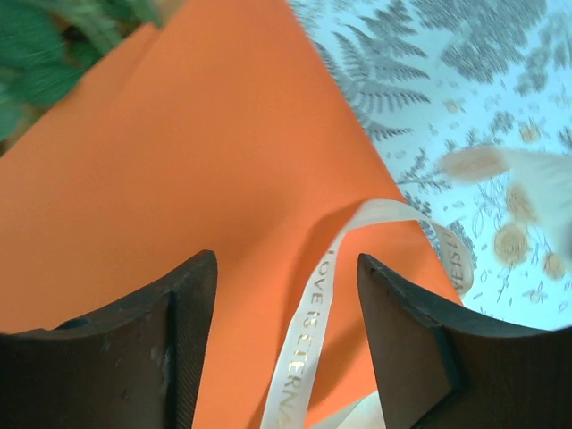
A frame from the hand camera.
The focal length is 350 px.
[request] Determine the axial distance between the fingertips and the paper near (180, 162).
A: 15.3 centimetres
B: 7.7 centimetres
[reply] B: 7.7 centimetres
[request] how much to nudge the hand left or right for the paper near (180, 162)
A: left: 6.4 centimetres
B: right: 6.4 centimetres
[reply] A: left: 6.4 centimetres
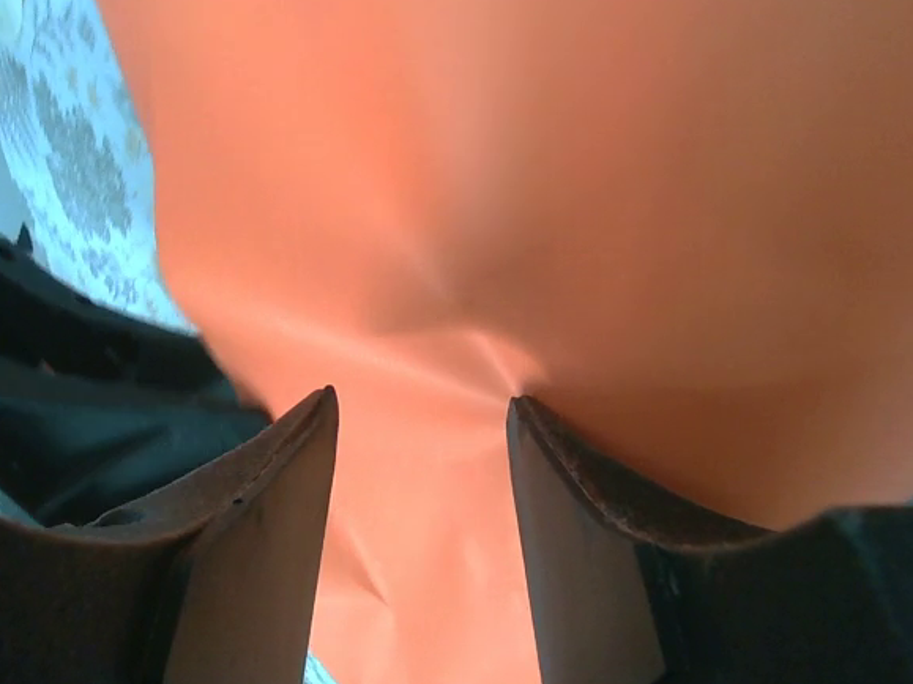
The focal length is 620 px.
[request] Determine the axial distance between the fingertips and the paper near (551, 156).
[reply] 2.0 centimetres
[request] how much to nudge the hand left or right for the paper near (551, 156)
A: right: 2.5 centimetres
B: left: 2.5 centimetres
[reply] A: right: 2.5 centimetres
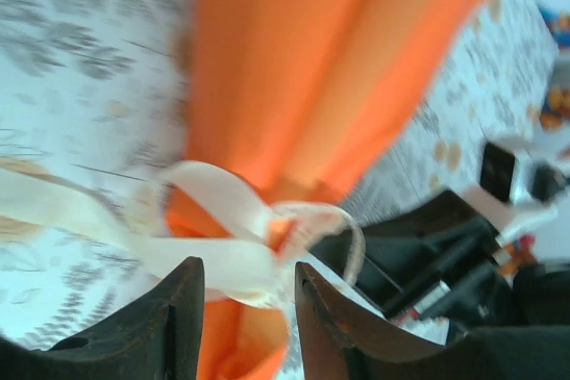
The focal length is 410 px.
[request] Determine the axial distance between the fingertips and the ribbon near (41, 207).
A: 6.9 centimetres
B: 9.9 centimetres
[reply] A: 6.9 centimetres
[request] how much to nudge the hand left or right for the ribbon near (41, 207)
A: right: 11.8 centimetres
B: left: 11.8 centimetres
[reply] B: left: 11.8 centimetres
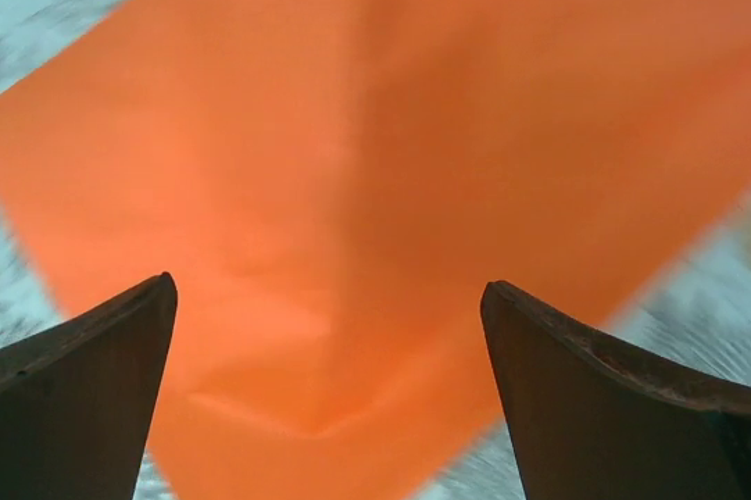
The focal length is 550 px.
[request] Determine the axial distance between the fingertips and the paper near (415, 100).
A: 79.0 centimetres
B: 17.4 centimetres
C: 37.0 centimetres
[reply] B: 17.4 centimetres
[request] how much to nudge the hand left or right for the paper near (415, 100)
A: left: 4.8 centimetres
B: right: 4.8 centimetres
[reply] B: right: 4.8 centimetres
